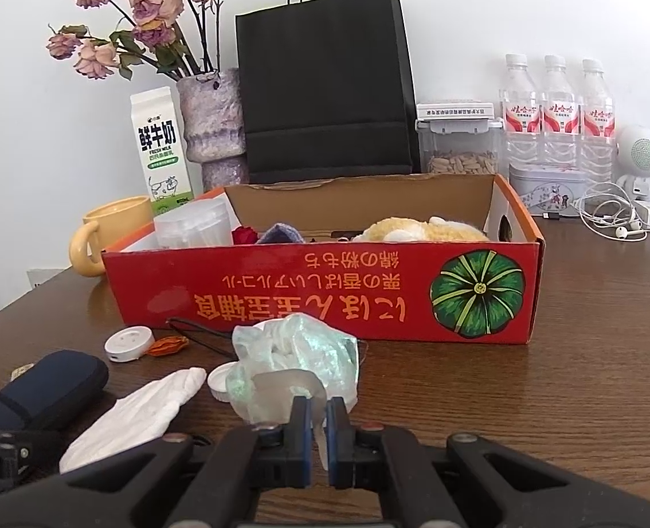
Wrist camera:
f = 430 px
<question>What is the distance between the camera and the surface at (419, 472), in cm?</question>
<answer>approx. 7.1cm</answer>
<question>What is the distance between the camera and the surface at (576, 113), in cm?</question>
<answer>approx. 52.4cm</answer>
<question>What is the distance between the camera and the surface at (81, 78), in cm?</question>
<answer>approx. 82.8cm</answer>
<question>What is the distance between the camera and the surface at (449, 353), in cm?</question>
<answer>approx. 26.0cm</answer>
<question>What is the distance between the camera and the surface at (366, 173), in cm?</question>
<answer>approx. 60.2cm</answer>
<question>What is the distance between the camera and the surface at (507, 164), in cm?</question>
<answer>approx. 56.8cm</answer>
